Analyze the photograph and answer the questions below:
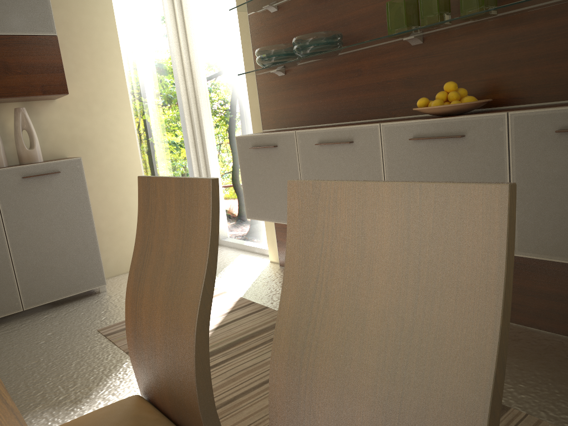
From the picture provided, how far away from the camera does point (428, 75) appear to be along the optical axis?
8.10 ft

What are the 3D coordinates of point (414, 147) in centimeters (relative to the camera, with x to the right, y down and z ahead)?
(59, -30, 222)

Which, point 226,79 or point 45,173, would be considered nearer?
point 45,173

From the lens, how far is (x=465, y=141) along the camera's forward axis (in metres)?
2.02

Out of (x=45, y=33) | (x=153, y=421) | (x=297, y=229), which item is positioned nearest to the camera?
(x=297, y=229)

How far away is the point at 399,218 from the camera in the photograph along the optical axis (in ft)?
2.08

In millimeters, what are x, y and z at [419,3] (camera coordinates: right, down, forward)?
(666, -1035, 2425)

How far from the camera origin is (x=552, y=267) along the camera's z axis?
86.5 inches

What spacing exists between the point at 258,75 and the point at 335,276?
300 cm

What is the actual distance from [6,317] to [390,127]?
9.50 feet

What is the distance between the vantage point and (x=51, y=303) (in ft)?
11.8

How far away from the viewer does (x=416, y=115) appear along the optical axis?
8.44 ft

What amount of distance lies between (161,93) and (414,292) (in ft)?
13.5

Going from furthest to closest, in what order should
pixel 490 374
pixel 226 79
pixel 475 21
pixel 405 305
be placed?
pixel 226 79 > pixel 475 21 > pixel 405 305 > pixel 490 374

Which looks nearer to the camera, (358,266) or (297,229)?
(358,266)

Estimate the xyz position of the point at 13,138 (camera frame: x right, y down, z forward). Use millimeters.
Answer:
(-1947, -536, 3534)

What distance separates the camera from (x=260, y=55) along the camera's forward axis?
2.97m

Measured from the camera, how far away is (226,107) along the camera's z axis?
13.7 feet

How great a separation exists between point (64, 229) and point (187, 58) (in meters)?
1.90

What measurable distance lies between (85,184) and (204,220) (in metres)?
2.87

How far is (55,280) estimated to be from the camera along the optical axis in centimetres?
346

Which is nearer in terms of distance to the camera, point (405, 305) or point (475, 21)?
point (405, 305)

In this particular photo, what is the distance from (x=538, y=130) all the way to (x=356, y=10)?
135cm
